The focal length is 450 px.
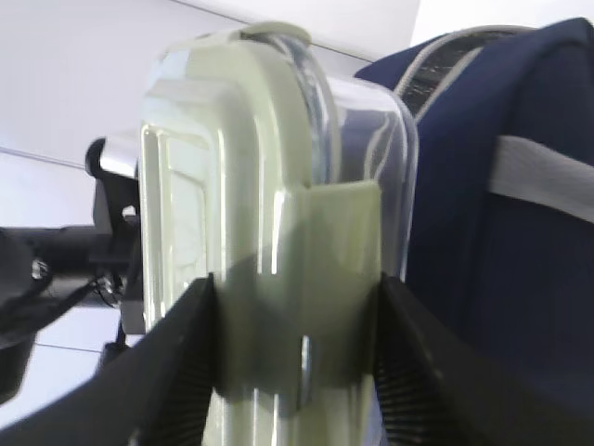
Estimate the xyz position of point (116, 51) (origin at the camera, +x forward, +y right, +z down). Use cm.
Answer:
(92.6, -36.8, -31.1)

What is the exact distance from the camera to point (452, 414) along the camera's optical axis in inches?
2.45

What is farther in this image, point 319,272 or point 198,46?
point 198,46

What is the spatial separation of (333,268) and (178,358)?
35 mm

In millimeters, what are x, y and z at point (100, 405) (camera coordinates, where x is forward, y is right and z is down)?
(65, -28, 28)

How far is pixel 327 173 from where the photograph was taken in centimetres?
9.6

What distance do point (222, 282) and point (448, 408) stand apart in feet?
0.185

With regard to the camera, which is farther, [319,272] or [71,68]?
[71,68]

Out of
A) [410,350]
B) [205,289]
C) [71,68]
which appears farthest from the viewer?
[71,68]

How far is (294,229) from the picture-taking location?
0.091m

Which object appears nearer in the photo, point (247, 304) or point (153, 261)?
point (247, 304)

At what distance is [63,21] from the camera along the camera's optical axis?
2.912 ft

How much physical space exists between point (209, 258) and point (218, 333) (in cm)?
1.9

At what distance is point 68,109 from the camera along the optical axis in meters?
0.906

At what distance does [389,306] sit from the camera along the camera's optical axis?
9.8cm

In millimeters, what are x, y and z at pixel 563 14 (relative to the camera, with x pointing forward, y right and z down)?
(421, 243, -176)

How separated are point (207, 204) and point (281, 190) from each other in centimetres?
2.9

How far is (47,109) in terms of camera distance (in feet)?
2.932

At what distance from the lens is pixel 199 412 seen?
9.1 cm

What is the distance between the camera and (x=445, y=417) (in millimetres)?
64

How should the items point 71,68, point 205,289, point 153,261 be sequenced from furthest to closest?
1. point 71,68
2. point 153,261
3. point 205,289

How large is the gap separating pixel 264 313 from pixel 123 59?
37.76 inches
